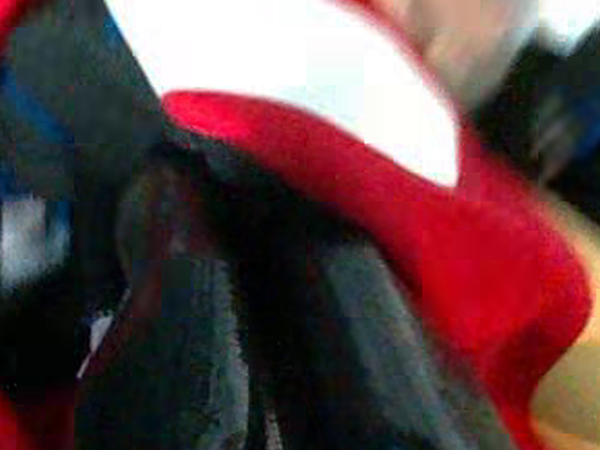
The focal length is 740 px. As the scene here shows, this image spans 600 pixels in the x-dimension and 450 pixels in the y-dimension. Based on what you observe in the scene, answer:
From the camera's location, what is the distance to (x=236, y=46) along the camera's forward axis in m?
0.09

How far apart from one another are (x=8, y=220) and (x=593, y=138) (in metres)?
0.10

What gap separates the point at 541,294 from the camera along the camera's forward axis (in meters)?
0.09

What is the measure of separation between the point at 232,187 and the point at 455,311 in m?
0.03

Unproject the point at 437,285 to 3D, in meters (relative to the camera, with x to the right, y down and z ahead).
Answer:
(0.014, 0.006, 0.078)

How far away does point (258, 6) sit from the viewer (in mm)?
88

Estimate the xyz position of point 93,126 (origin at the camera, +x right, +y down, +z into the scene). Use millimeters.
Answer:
(-28, -13, 97)

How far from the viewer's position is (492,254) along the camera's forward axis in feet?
0.27

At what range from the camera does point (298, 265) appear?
0.229 ft

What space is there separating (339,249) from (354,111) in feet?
0.06

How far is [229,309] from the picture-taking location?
0.204 ft

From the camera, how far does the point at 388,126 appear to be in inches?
3.20

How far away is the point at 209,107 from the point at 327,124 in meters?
0.01

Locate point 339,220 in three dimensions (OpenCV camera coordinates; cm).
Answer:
(0.4, -0.1, 7.5)

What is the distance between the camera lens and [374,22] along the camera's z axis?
3.60 inches

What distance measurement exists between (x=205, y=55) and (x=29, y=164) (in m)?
0.04

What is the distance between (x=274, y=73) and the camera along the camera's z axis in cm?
8.4

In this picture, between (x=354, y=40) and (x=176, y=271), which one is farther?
(x=354, y=40)
